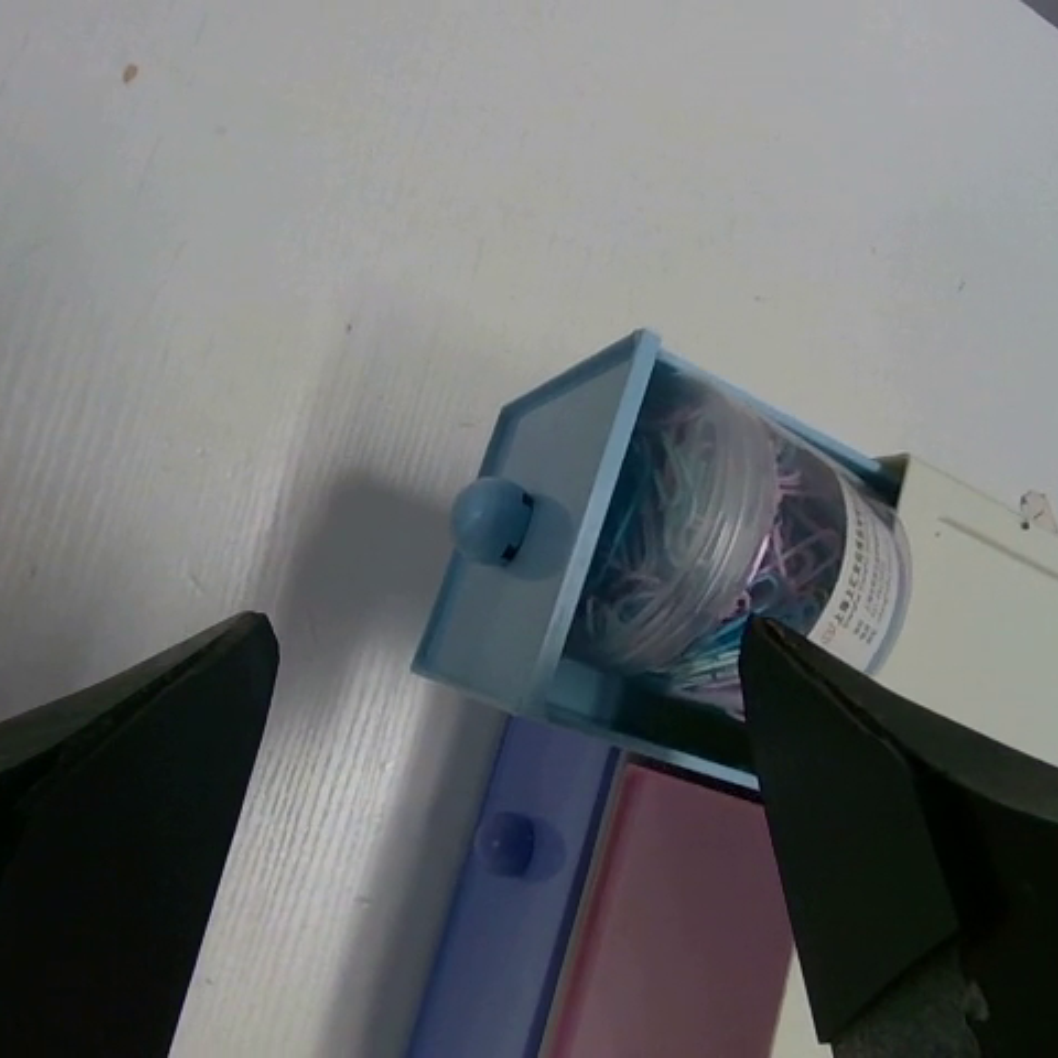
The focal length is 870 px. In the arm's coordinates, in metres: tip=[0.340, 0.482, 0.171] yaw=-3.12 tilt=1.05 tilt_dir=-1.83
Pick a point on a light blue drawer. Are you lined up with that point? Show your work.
Light blue drawer: pixel (563, 552)
Where the gripper would land, going straight down: (321, 631)
Gap right in the picture ~ 0.013 m
Gap up in the picture ~ 0.016 m
Picture right, in the arm's axes = (cos(yaw), sin(yaw)) = (cos(-3.12), sin(-3.12)) = (-1.000, -0.022)
Picture up, in the arm's axes = (-sin(yaw), cos(yaw)) = (0.022, -1.000)
Move = gap right * picture right + gap up * picture up = 0.013 * (-1.000, -0.022) + 0.016 * (0.022, -1.000) = (-0.013, -0.016) m
Goal = tip + move = (0.340, 0.482) + (-0.013, -0.016) = (0.327, 0.466) m
Distance to move = sqrt((-0.013)**2 + (-0.016)**2) = 0.021 m
Lined up (within 0.02 m)? 0.021 >= 0.02, so no
